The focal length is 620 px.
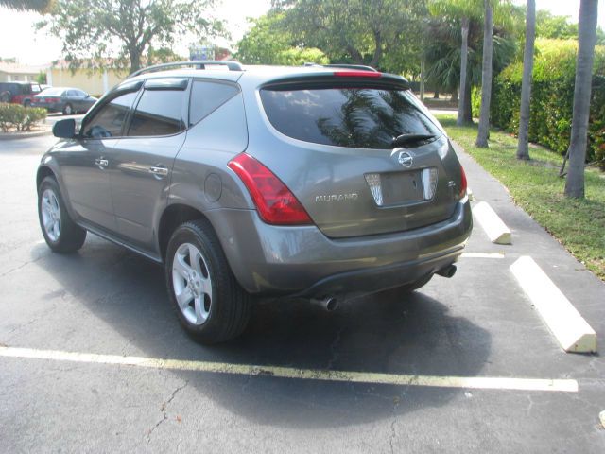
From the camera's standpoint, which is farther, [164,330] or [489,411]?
[164,330]

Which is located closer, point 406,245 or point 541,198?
point 406,245

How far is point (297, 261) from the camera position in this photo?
3.44m

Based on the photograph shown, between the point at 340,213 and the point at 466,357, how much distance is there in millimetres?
1271

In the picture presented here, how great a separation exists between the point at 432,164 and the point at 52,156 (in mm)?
3859

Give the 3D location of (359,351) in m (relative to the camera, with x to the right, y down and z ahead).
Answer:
(0.37, 0.81, 3.99)

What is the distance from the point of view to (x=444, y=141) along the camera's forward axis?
4.30m

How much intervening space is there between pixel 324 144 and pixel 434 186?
2.85 feet

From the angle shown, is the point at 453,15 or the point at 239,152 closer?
the point at 239,152

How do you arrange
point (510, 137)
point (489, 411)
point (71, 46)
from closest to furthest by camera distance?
point (489, 411) < point (510, 137) < point (71, 46)

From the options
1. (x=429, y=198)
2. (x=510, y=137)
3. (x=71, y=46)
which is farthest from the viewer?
(x=71, y=46)

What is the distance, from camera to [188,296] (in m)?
4.11

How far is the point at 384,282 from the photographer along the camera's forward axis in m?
3.71

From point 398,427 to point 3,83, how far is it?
3604cm

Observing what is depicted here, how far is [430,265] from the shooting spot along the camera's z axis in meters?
3.95

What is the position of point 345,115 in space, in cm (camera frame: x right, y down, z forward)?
(27, -69, 380)

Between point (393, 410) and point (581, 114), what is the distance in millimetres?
6773

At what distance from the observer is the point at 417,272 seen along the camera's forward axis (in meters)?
3.87

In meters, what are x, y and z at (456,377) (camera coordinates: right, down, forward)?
(0.90, 0.88, 3.61)

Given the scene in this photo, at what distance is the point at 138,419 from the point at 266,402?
0.67 meters

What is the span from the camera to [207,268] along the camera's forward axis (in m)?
3.81

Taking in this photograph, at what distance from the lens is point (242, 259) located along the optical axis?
3.55m

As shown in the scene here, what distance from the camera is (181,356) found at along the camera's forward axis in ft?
12.8
